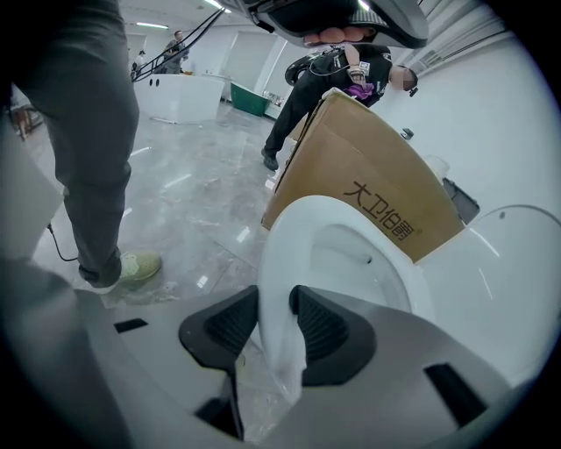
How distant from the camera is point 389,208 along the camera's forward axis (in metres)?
0.404

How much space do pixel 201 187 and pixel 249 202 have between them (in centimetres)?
28.9

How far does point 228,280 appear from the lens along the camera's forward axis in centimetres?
44.9

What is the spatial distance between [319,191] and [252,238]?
362 mm

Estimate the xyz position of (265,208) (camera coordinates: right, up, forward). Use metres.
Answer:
(-0.092, 0.086, 0.773)

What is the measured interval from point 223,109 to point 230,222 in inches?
115.72

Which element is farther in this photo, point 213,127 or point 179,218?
point 213,127

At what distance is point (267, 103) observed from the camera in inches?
102.96

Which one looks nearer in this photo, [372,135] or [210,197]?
[372,135]

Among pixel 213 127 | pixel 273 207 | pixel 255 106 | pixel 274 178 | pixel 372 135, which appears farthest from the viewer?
pixel 255 106

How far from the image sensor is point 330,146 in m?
0.371

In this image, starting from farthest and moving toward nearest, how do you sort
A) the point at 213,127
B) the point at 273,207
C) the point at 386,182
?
the point at 213,127 → the point at 273,207 → the point at 386,182

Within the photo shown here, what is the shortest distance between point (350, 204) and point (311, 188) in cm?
15.5

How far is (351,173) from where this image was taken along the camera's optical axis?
0.393 meters

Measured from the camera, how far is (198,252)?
1.516 ft

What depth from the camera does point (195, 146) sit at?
893mm

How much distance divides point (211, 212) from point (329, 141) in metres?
0.577

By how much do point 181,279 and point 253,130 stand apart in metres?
2.103

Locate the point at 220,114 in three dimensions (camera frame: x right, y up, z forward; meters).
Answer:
(-1.024, 1.845, 1.766)

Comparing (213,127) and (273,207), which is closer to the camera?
(273,207)

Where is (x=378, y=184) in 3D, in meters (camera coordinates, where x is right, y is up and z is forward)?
(0.329, 0.129, 0.379)

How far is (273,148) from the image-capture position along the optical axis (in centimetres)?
112.7

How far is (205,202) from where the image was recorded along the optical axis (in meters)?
0.618
